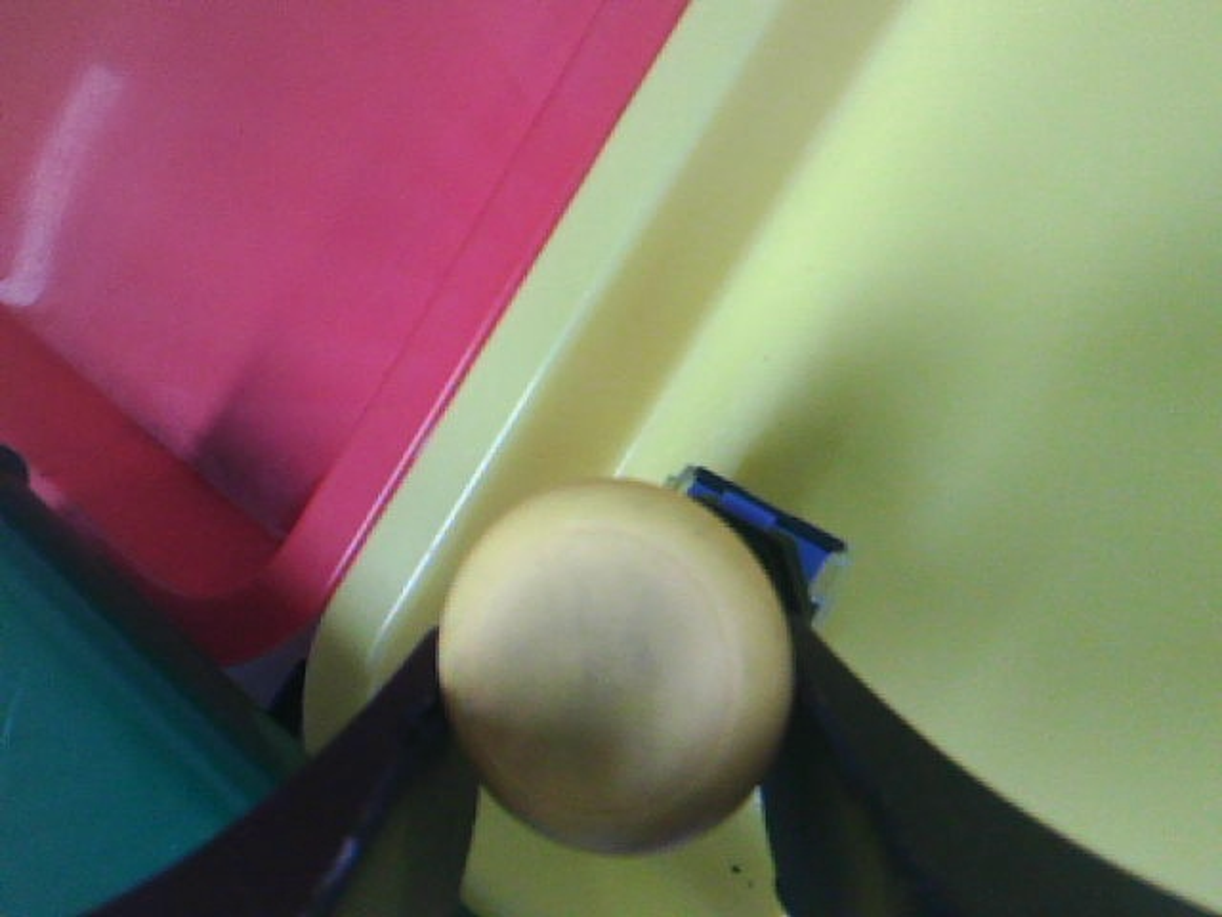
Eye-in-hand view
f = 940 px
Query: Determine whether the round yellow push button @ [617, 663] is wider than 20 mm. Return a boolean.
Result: true
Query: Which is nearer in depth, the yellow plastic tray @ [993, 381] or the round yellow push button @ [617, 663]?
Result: round yellow push button
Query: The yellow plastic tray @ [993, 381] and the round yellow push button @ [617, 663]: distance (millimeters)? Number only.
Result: 106
